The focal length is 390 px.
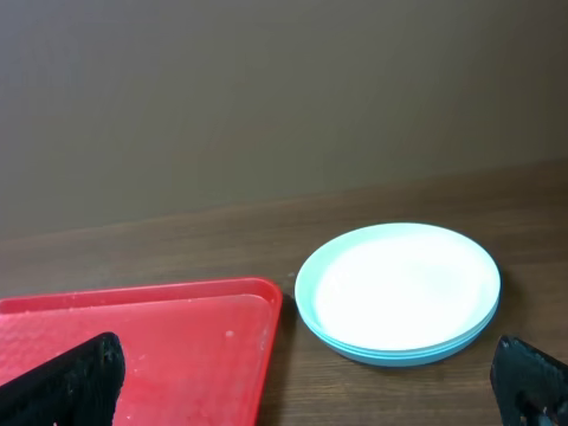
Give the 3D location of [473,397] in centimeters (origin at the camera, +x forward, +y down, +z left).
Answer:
(26.0, 12.9, -13.3)

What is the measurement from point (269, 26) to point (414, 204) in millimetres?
309

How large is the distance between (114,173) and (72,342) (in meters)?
0.316

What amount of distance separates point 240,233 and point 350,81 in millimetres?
264

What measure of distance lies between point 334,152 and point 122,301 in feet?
1.151

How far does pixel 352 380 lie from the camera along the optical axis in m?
0.296

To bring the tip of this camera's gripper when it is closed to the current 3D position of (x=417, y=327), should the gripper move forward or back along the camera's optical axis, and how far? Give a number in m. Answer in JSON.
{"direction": "forward", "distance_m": 0.228}

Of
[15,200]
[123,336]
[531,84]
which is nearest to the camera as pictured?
[123,336]

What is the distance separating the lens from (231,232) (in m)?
0.566

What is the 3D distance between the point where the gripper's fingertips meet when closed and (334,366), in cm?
23.9

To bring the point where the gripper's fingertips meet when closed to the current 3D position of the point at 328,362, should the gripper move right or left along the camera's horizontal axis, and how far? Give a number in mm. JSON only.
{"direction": "right", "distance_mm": 31}

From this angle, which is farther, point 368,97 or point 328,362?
point 368,97

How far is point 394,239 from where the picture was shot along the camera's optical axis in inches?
16.72

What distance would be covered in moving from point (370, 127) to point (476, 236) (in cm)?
22.0

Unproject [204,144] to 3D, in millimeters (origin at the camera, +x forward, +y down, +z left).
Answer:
(604, -105, 122)

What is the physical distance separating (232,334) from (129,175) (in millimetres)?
387

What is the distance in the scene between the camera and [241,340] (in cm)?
36.1

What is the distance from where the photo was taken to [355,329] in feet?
1.100

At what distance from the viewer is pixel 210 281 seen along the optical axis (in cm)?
43.7

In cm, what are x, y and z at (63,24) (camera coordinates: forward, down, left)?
(53.9, -25.8, 30.1)

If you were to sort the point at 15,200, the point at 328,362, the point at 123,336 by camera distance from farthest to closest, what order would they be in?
the point at 15,200 > the point at 123,336 > the point at 328,362

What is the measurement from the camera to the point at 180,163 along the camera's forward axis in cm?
62.5

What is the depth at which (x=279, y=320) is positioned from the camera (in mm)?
365

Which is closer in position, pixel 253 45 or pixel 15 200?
pixel 253 45

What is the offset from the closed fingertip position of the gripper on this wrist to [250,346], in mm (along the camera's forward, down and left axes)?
(256, 86, 36)

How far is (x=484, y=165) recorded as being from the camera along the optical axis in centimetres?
55.9

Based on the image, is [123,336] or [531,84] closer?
[123,336]
